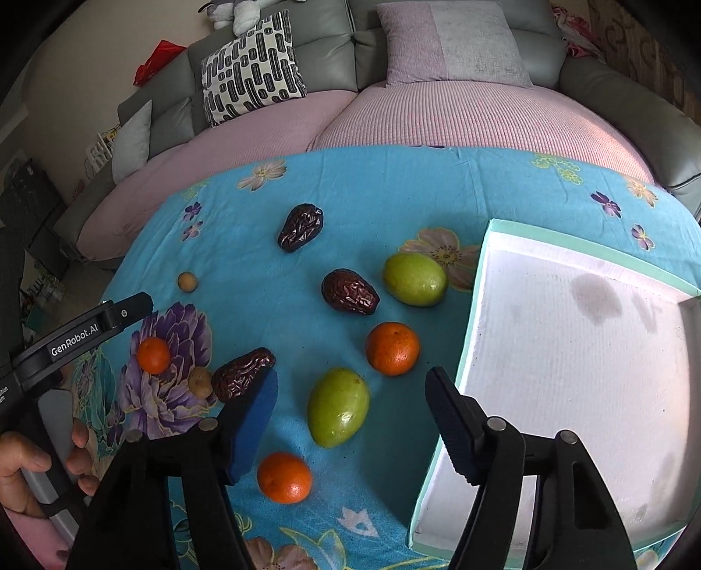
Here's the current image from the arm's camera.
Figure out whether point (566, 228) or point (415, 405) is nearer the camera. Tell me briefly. Point (415, 405).
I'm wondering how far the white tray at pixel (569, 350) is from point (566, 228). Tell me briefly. ~136 millimeters
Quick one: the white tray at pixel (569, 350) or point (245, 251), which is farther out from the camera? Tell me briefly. Point (245, 251), I'd say.
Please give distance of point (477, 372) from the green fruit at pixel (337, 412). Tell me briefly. About 95 millimeters, straight-line.
